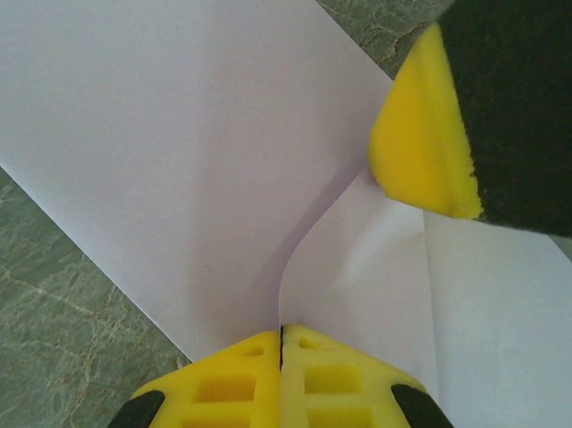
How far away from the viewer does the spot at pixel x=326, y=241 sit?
10.1 centimeters.

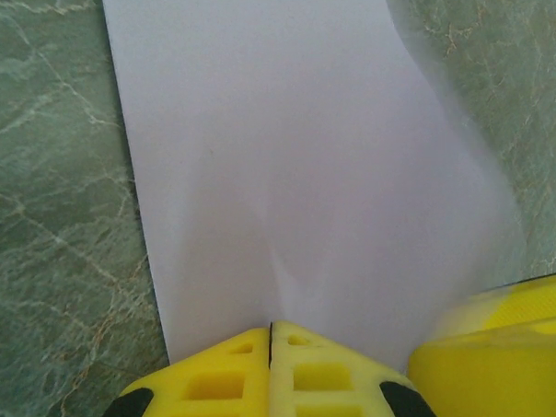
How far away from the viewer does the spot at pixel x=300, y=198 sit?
10.1 centimeters.

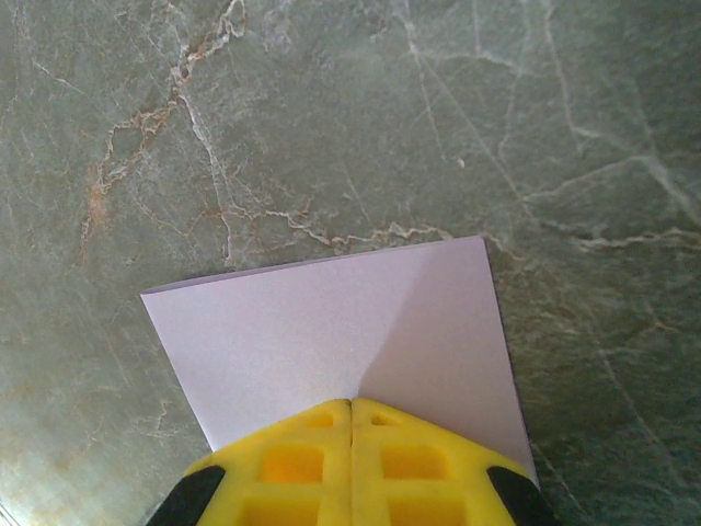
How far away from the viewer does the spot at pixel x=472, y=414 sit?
7.4 centimeters.

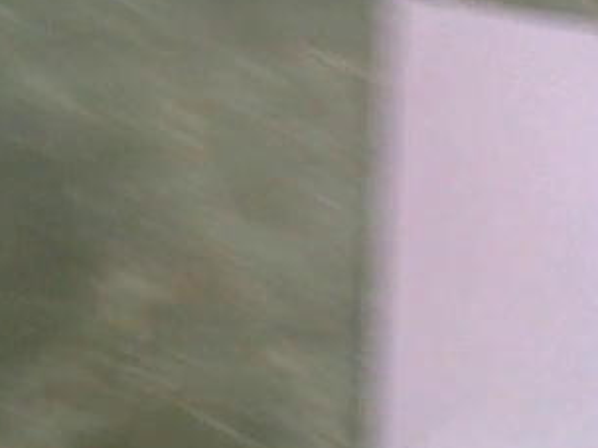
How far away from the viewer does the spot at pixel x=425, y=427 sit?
11.8 centimeters.

